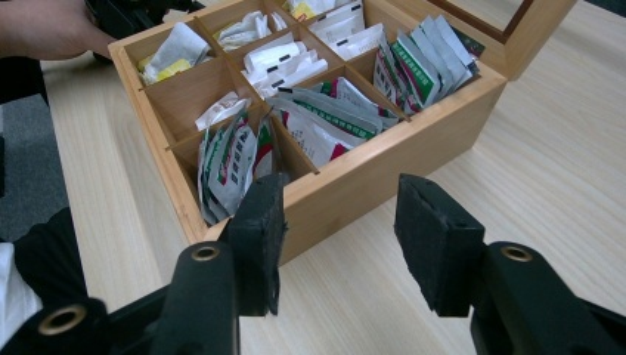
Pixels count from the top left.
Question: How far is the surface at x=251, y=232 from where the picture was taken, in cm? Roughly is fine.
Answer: Along the camera's viewing axis, the surface at x=251, y=232 is 7 cm out.

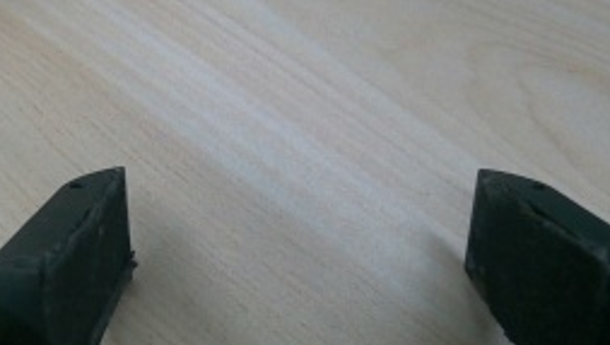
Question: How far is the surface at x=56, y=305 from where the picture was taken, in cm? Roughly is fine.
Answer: Along the camera's viewing axis, the surface at x=56, y=305 is 6 cm out.

